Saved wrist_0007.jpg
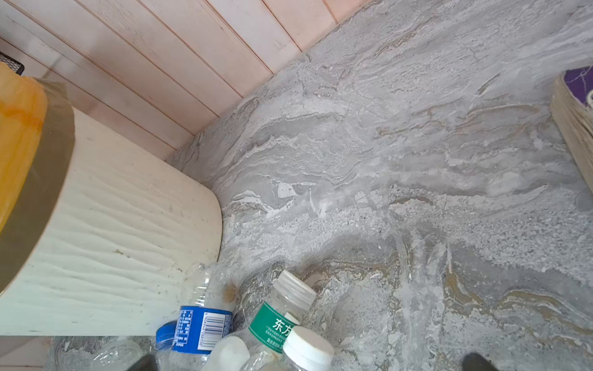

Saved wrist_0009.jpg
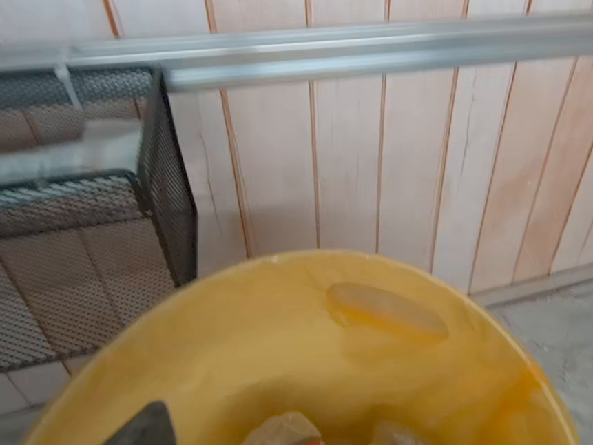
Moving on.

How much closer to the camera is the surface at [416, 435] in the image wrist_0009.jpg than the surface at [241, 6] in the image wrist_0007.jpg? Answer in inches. 4.4 in
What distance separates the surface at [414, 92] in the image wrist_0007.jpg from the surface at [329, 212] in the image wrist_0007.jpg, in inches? 5.8 in
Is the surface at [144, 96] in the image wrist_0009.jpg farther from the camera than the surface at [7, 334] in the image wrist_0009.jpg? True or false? false
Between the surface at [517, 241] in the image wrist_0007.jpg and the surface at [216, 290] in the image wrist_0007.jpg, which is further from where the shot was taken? the surface at [216, 290] in the image wrist_0007.jpg
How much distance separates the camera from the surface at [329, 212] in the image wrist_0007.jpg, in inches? 12.9 in
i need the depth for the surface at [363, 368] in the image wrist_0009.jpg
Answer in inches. 14.3 in
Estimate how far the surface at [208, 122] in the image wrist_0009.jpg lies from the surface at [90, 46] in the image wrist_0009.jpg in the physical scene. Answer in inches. 4.2 in
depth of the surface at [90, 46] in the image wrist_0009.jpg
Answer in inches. 13.6 in
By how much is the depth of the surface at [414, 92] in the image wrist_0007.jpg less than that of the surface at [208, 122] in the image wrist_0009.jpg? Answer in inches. 4.3 in
